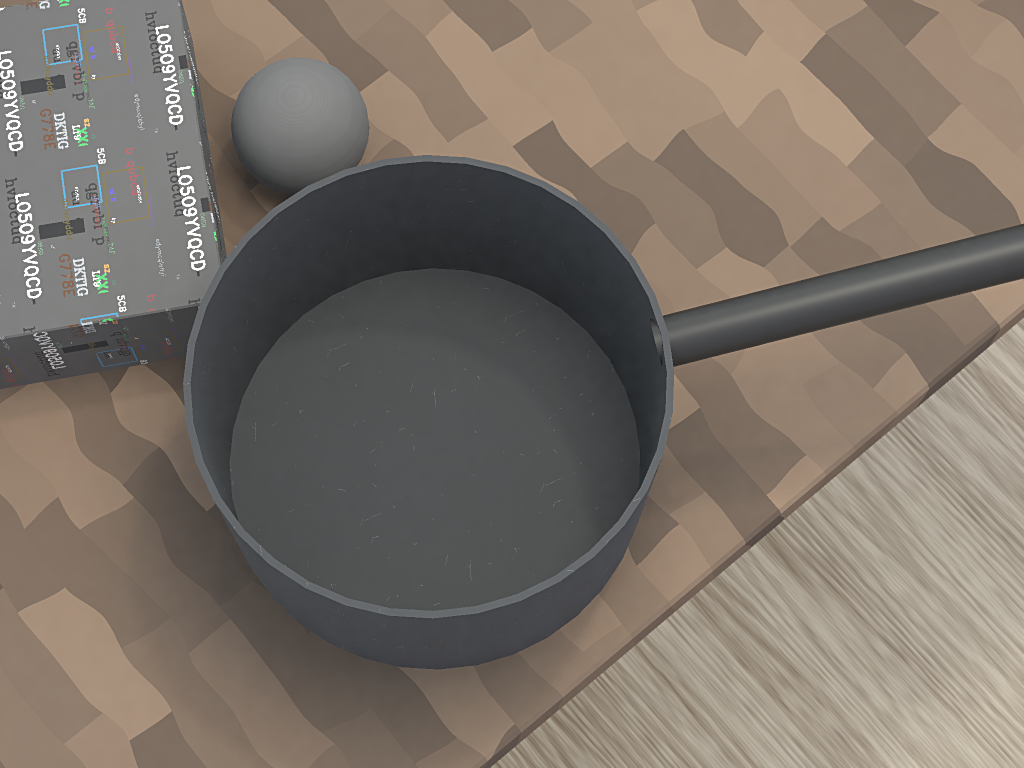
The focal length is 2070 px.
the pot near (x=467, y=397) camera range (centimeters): 96
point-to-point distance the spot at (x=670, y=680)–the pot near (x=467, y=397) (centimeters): 79
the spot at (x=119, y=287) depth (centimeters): 91
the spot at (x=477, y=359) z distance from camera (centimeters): 96
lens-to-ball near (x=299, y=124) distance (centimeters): 94
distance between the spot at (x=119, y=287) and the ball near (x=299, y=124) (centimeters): 11
